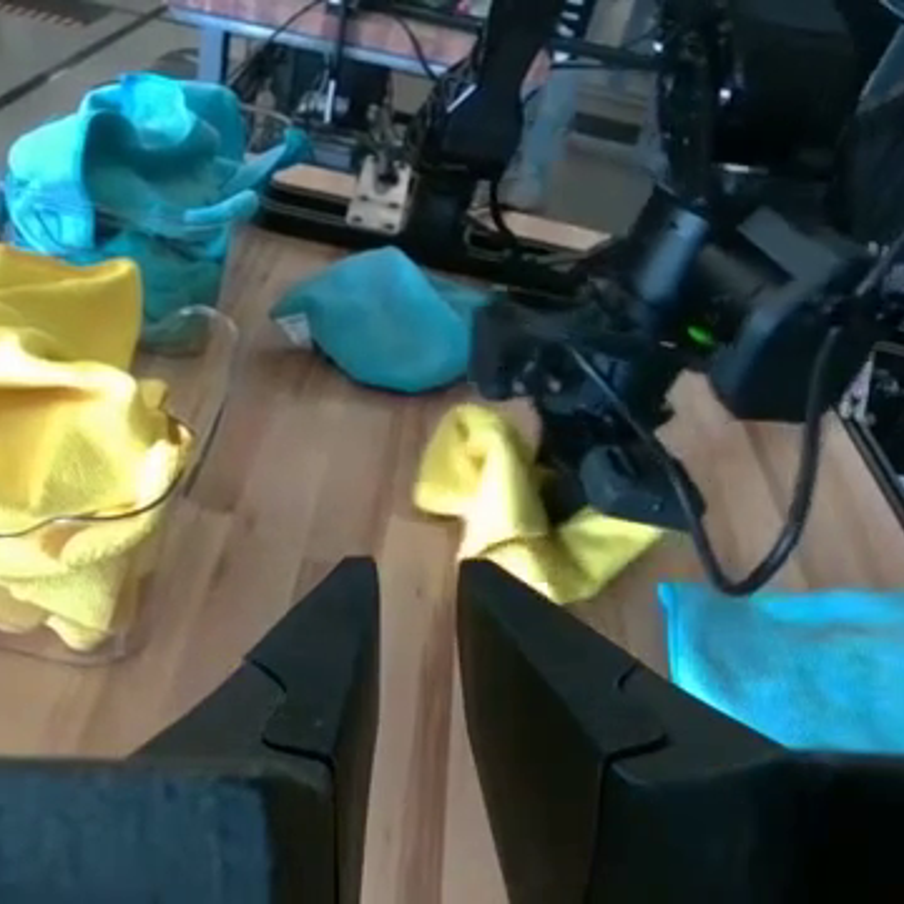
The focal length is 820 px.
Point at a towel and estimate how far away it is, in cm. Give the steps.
Location: (498, 505)
Opposite edges: (426, 447), (611, 581)
Apparent size = sqrt((611 - 426)^2 + (581 - 447)^2) = 228 px
Real size ≈ 13.3 cm
Distance from the camera = focal length * real size / apparent size = 820 * 13.3 / 228 = 47.8 cm
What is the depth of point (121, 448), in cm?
33.3
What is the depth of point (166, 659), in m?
0.386
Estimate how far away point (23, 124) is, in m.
3.181
